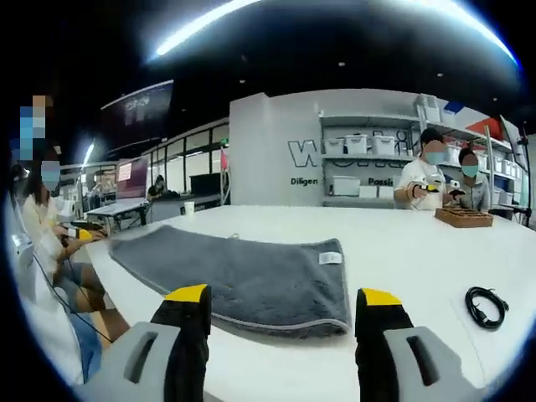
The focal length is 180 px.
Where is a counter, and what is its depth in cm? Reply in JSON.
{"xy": [419, 260], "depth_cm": 33.3}
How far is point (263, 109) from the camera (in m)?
2.83
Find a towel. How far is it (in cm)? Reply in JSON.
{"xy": [243, 276], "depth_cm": 33.0}
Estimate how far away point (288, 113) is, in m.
2.82
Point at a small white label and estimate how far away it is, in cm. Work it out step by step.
Pixel: (330, 258)
Edges: (318, 257), (342, 257)
Apparent span = 342 - 318 = 24 px
True span ≈ 5.6 cm
Distance = focal length · true span / apparent span = 180 · 5.6 / 24 = 42.0 cm
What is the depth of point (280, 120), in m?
2.89
